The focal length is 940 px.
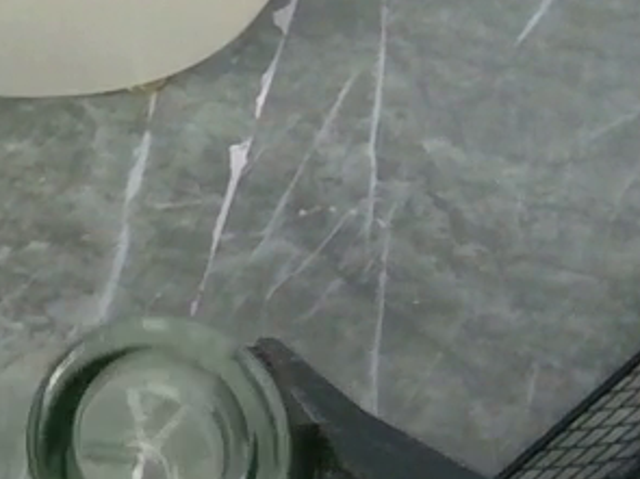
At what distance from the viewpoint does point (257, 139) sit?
1.331 ft

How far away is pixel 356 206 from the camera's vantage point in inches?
16.05

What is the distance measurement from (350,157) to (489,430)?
12.4cm

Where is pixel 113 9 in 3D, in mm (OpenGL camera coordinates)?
(-68, 77, -306)

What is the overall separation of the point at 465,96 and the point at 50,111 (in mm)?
183

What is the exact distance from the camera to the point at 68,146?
1.251 ft

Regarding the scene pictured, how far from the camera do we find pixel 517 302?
41.3 centimetres

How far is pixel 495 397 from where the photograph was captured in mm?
396

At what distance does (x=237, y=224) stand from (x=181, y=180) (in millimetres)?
30

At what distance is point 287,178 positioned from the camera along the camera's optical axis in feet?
1.323

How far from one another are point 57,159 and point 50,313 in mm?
66

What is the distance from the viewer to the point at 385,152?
0.420m

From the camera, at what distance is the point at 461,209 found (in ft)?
1.379

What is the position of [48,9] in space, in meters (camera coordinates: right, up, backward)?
(-0.090, 0.077, -0.304)

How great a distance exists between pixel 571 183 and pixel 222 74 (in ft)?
0.520

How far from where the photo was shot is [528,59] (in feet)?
1.494

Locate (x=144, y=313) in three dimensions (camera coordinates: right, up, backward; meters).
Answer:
(-0.070, -0.029, -0.367)
